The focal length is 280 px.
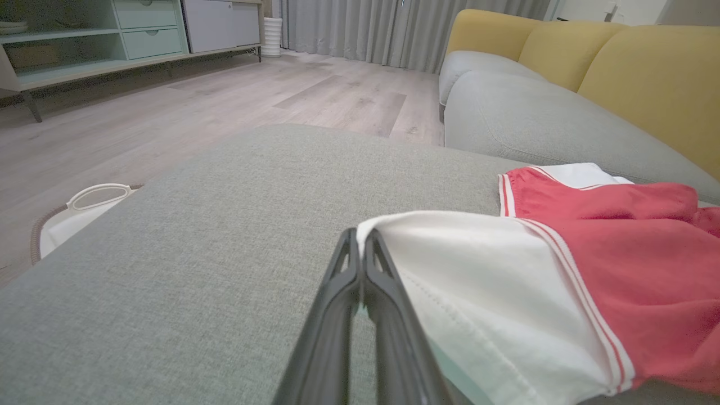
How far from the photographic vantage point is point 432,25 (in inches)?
119.26

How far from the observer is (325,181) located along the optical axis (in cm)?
28.7

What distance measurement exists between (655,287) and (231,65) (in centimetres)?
285.9

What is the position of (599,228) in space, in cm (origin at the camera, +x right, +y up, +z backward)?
(15.5, -0.9, -17.2)

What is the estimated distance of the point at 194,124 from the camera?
1284 millimetres

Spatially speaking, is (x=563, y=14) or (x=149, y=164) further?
(x=563, y=14)

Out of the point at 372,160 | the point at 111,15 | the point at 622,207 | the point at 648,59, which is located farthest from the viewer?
the point at 111,15

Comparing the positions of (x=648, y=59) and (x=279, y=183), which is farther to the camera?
(x=648, y=59)

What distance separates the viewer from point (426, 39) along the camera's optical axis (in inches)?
122.66

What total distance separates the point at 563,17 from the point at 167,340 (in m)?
3.391

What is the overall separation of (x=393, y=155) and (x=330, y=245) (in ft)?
0.617

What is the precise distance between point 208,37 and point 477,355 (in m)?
2.494

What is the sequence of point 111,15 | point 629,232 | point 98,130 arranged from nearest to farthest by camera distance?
point 629,232, point 98,130, point 111,15

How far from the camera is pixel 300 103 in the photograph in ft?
5.622

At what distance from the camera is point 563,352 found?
11.8 centimetres

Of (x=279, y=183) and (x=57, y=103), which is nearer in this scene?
(x=279, y=183)

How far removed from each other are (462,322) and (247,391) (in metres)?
0.111

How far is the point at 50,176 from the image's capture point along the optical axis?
844mm

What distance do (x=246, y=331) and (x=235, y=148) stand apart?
0.267 meters

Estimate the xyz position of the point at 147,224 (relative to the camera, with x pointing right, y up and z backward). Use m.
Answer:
(-0.176, -0.009, -0.224)

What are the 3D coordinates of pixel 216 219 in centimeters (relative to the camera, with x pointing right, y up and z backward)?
(-12.0, -0.4, -23.1)

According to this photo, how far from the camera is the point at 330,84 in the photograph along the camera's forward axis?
2.217 metres

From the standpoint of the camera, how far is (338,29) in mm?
3242
